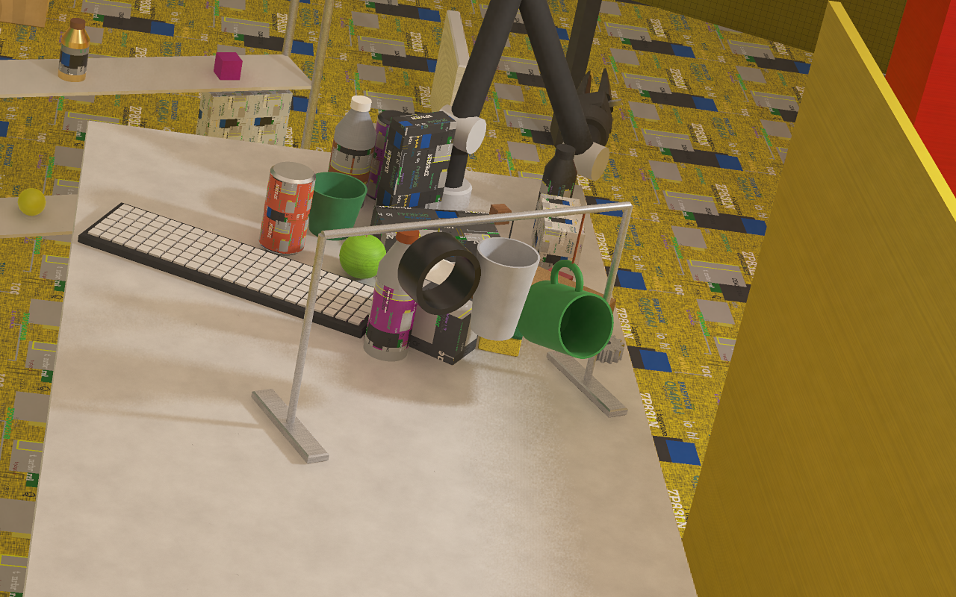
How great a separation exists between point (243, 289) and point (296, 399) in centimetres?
34.4

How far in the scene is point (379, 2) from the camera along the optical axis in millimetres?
6340

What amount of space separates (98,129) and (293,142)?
1.786m

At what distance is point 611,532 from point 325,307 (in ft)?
1.900

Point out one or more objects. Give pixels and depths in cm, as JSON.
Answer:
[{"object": "box", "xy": [557, 233], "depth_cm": 350.6}]

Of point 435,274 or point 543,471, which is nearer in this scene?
point 543,471

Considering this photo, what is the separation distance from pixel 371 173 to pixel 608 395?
619mm

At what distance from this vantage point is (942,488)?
2999 millimetres

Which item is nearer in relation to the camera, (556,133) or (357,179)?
(357,179)

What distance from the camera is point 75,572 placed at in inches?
105.20

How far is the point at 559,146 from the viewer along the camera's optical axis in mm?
3656

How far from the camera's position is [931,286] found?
10.248ft

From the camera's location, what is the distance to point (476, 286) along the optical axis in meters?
2.998

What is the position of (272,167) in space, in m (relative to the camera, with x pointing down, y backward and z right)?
(-0.187, -3.402, -0.292)

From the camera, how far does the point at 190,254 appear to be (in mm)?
3348

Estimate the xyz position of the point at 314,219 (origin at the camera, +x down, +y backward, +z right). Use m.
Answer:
(-0.115, -3.494, -0.239)

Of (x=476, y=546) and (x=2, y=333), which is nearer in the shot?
(x=476, y=546)

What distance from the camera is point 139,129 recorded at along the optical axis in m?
3.716
